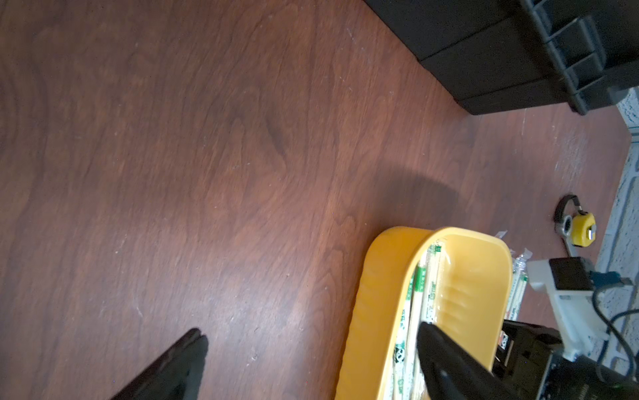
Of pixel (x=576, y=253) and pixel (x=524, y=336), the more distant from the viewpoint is pixel (x=576, y=253).
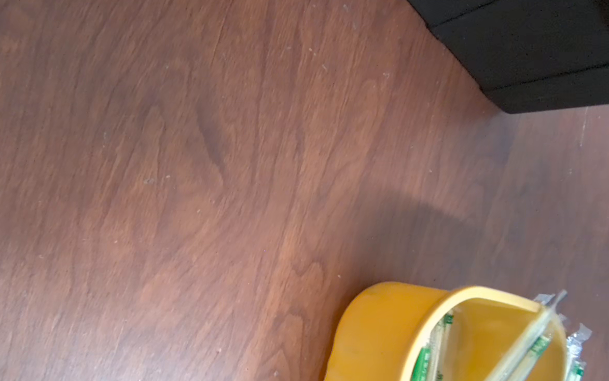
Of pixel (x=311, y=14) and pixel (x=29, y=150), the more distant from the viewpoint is pixel (x=311, y=14).
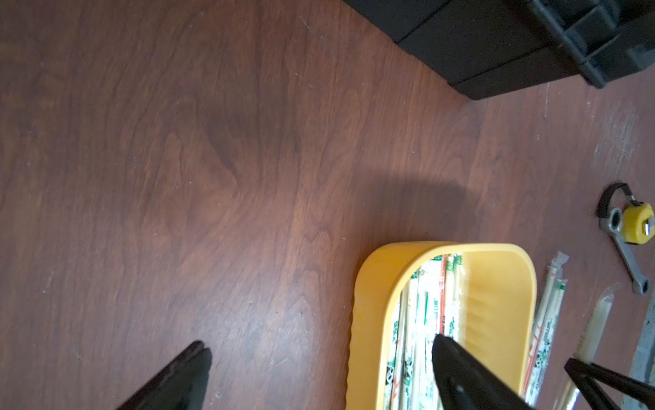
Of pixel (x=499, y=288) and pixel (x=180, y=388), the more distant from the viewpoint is pixel (x=499, y=288).
